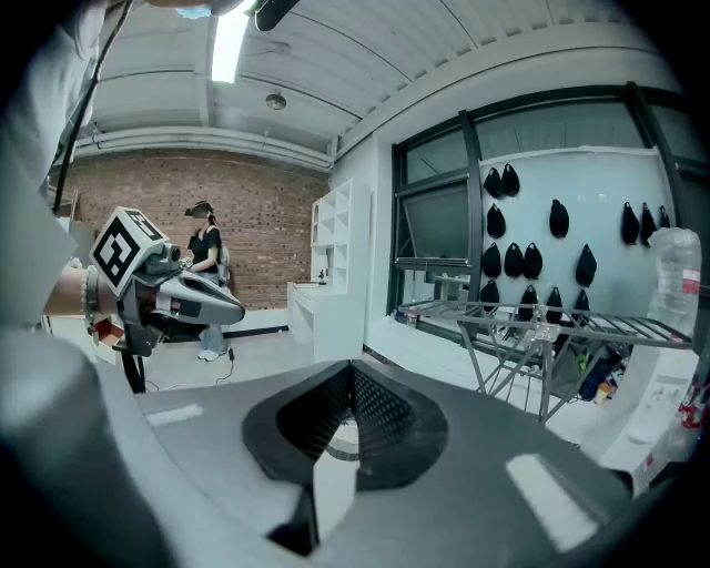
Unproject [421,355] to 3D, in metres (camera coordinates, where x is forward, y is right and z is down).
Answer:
(1.294, 0.592, 0.681)

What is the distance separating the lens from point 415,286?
1.929 meters

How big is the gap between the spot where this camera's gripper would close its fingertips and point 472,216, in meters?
1.534

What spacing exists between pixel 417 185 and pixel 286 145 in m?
1.688

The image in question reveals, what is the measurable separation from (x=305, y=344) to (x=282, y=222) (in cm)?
170.0

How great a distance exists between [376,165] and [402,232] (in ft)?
2.679

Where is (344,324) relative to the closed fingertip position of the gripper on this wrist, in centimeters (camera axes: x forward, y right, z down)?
(154.3, -6.2, 43.9)

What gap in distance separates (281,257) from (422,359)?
2123 millimetres

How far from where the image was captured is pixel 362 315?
1.771 metres

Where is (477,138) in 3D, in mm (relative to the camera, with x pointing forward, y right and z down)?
(1131, 1228, -1337)

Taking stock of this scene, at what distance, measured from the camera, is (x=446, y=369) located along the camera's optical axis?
109.7 centimetres

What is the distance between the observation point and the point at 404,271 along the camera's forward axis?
6.588ft

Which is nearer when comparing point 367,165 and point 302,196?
point 367,165

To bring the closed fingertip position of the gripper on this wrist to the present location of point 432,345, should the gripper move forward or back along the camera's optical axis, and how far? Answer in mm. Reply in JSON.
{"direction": "forward", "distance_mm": 1257}

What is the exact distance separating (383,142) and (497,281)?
6.324 ft

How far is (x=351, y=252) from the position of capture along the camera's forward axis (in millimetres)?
1609

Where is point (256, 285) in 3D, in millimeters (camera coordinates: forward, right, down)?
(2140, -1296, 141)

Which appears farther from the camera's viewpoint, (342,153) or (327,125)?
(342,153)

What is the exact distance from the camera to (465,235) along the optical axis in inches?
54.77

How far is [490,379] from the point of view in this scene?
0.842 meters

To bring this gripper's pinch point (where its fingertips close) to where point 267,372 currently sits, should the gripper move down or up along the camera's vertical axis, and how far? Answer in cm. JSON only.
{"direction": "down", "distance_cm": 90.7}

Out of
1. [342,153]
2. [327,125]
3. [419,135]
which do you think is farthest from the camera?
[342,153]

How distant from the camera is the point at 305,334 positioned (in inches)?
80.90

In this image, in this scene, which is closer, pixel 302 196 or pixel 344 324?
pixel 344 324

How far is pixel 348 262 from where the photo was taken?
160.6 cm

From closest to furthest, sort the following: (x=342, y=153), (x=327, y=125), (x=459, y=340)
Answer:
(x=459, y=340) → (x=327, y=125) → (x=342, y=153)

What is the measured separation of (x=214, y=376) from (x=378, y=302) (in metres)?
1.862
